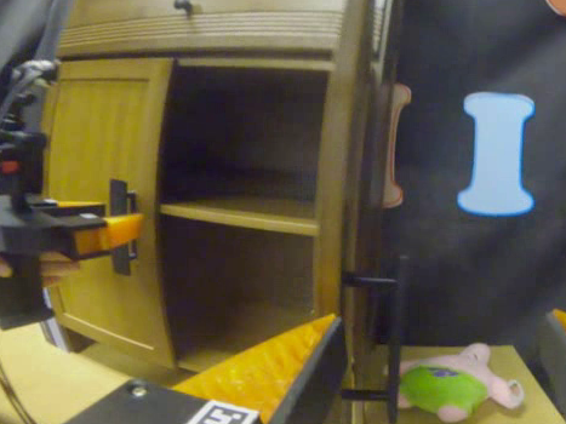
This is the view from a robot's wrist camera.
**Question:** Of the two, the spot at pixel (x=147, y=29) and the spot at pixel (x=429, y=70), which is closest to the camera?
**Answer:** spot at pixel (x=147, y=29)

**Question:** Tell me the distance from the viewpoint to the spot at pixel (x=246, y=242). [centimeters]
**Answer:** 61.2

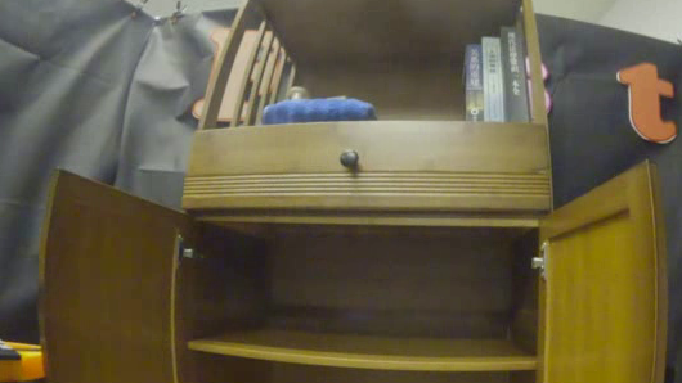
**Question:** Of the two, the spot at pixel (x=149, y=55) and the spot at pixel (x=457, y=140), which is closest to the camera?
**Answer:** spot at pixel (x=457, y=140)

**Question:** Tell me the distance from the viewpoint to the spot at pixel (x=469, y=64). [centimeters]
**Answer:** 56.9

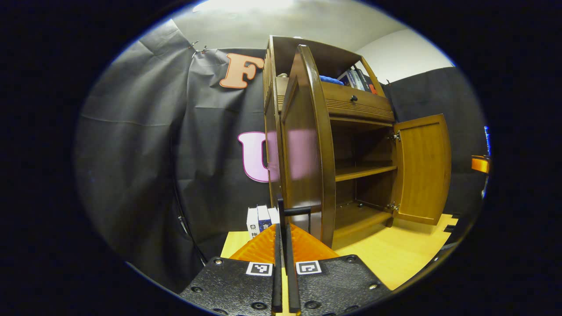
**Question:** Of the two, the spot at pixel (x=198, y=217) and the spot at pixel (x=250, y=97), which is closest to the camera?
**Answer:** spot at pixel (x=198, y=217)

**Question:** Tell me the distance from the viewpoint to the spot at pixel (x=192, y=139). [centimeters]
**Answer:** 46.9

